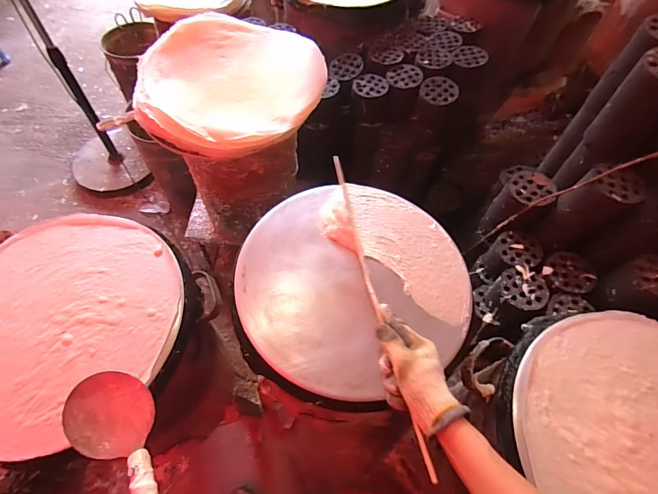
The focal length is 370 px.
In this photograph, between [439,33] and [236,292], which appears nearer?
[236,292]

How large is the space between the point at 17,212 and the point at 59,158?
321mm

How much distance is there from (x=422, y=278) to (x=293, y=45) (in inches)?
23.10

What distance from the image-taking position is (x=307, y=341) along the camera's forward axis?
549 millimetres

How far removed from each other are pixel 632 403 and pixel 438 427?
30.9 centimetres

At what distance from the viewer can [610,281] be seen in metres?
0.82

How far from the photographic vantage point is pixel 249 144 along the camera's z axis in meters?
0.69

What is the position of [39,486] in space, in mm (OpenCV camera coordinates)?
(-767, 632, 916)

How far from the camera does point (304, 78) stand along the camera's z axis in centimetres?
75.7

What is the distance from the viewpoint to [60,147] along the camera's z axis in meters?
1.72

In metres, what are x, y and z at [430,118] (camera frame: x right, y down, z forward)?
(0.283, -0.367, 1.072)

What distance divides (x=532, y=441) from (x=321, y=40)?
1.17 m

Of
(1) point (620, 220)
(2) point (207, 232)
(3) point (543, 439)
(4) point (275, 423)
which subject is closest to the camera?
(3) point (543, 439)

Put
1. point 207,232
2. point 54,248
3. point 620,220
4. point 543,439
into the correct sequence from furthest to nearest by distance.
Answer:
point 207,232 > point 620,220 > point 54,248 > point 543,439

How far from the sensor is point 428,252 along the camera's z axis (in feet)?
2.11

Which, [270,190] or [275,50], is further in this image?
[270,190]

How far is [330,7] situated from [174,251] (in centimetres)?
90.5

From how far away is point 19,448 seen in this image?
0.46 m

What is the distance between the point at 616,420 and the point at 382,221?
1.369 feet

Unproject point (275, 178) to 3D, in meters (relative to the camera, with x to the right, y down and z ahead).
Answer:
(-0.134, -0.168, 0.886)

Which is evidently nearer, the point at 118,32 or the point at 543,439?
the point at 543,439

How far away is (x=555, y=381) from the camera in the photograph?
21.12 inches

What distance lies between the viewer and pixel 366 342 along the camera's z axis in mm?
543
